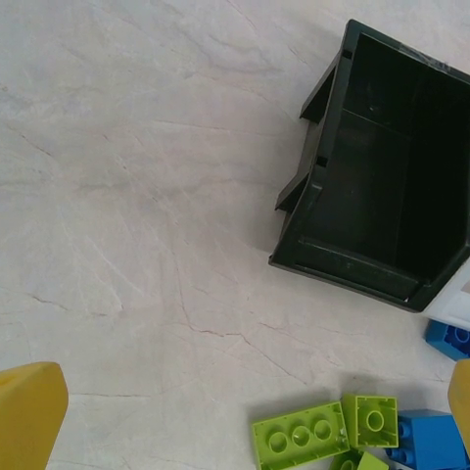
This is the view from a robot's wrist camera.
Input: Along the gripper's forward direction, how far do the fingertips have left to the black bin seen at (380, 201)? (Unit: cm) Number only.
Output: 24.3
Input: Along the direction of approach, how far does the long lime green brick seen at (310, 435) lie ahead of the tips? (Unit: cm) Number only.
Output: 10.0
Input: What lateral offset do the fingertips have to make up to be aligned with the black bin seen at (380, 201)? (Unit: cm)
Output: 10.9 right
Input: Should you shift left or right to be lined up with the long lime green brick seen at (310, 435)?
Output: right
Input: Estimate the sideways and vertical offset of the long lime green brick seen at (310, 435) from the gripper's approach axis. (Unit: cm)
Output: 3.7 right, 15.5 down
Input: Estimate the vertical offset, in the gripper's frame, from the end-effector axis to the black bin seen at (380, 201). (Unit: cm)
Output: 4.6 down
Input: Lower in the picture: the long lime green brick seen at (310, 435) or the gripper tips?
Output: the long lime green brick seen at (310, 435)
